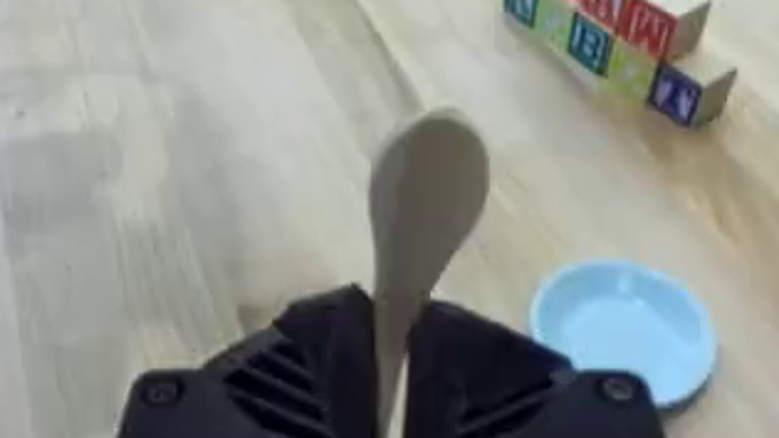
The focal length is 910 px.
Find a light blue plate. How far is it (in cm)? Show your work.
Pixel: (614, 313)
Opposite edges: (543, 285), (713, 365)
Apparent size = sqrt((713 - 543)^2 + (365 - 285)^2) = 188 px
True size ≈ 7.8 cm
Depth = focal length * true size / apparent size = 910 * 7.8 / 188 = 37.8 cm
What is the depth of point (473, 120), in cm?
50.0
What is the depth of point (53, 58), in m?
0.532
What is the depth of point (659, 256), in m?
0.432
